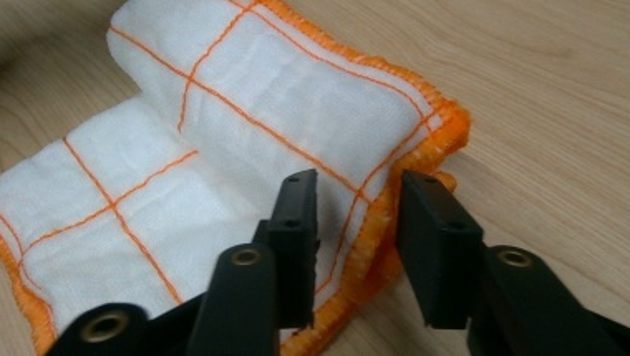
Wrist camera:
depth of pixel (47,136)
Report lengths in inches. 6.9 inches
Which one is deeper in the image, the cloth seen at (219,143) or pixel (435,76)? Pixel (435,76)
Please estimate how far pixel (435,76) lies from the cloth seen at (219,143). Report lengths in inches. 4.2 inches
Pixel (227,227) — depth in inches? 4.8 inches
When you look at this picture and think about how far things are from the camera, which would you say is nearer, pixel (50,111) or pixel (277,269)? Pixel (277,269)
Compare the depth of pixel (171,134) and pixel (256,244). Which is farther? Pixel (171,134)
